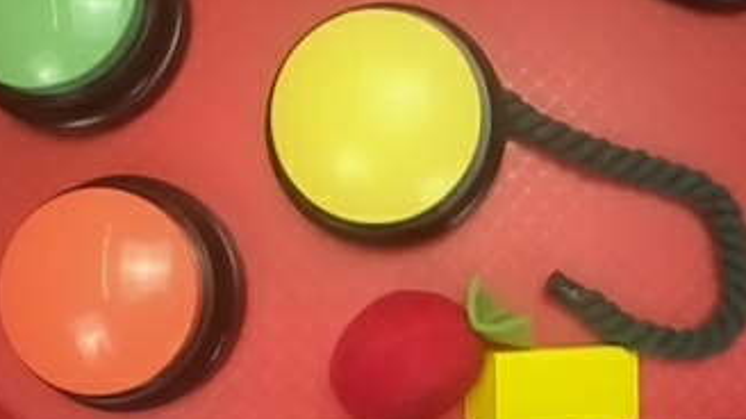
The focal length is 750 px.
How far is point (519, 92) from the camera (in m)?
0.287
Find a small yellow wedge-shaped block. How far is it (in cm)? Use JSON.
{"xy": [551, 392], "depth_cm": 26.9}
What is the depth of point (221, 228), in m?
0.277
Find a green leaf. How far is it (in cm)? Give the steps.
Pixel: (494, 319)
Opposite edges: (467, 296), (532, 346)
Span in the image = sqrt((532 - 467)^2 + (346 - 296)^2) = 82 px
True span: about 2.8 cm
Depth = focal length * true span / span in the image = 750 * 2.8 / 82 = 25.6 cm
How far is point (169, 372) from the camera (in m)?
0.255
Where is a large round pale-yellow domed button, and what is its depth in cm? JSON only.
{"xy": [376, 119], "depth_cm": 25.2}
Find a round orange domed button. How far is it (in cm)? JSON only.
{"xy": [103, 288], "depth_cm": 24.7}
